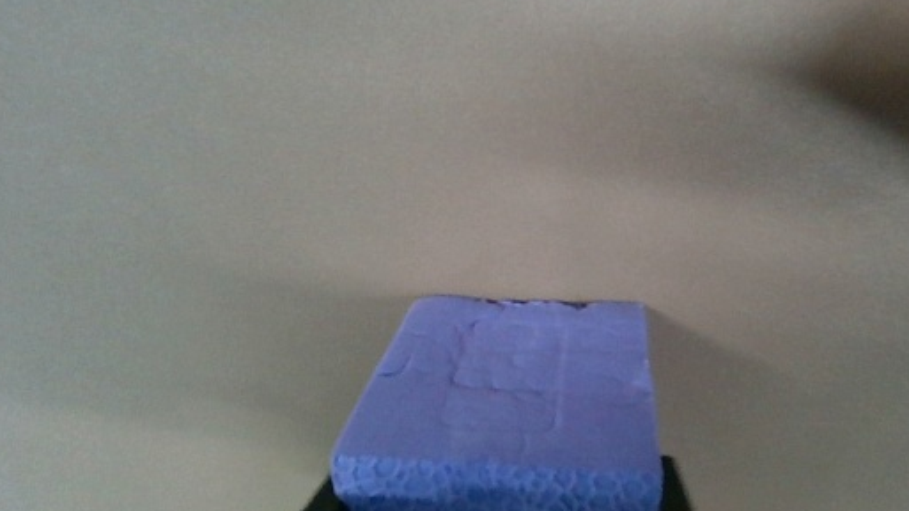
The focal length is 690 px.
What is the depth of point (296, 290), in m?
0.179
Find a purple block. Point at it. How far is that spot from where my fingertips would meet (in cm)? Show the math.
Where the fingertips would meet: at (508, 507), depth ≈ 16.4 cm
Purple block: at (497, 456), depth ≈ 12.3 cm
Forward = object depth − fingertip depth = 12.3 − 16.4 = -4.1 cm
Right of the fingertips ≈ 0.1 cm
Down from the fingertips ≈ -2.5 cm
Distance = √(forward² + right² + down²) = √((-4.1)² + 0.1² + (-2.5)²) = 4.8 cm
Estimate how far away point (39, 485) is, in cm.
22.1
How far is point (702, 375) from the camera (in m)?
0.180
